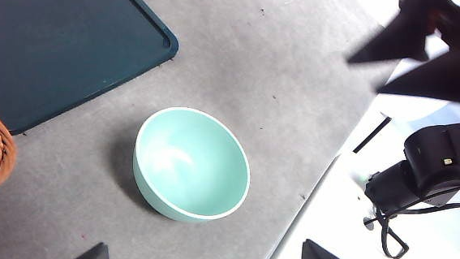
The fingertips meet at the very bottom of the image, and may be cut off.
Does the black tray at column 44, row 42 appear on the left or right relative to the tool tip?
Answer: left
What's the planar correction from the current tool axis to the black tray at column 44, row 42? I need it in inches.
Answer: left: 6.9, up: 2.1
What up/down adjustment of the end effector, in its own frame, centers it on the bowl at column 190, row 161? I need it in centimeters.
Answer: down: 7.3
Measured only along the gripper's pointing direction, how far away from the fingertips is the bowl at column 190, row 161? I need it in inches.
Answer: 11.1
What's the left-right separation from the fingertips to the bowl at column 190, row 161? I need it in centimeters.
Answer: left: 1.9
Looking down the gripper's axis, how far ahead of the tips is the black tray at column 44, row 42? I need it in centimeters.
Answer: 31.0
